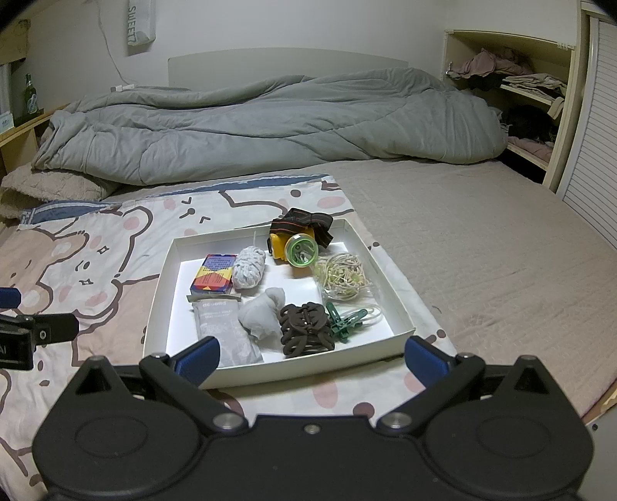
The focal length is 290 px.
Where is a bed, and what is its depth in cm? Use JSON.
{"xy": [482, 247], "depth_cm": 54.8}
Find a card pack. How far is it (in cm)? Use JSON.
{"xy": [214, 274], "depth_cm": 42.8}
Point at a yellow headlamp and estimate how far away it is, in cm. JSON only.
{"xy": [295, 243], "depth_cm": 42.6}
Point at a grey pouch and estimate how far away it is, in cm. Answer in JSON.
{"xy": [224, 332], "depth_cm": 34.0}
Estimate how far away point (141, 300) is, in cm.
40.1
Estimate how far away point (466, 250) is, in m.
0.54
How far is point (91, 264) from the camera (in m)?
0.46
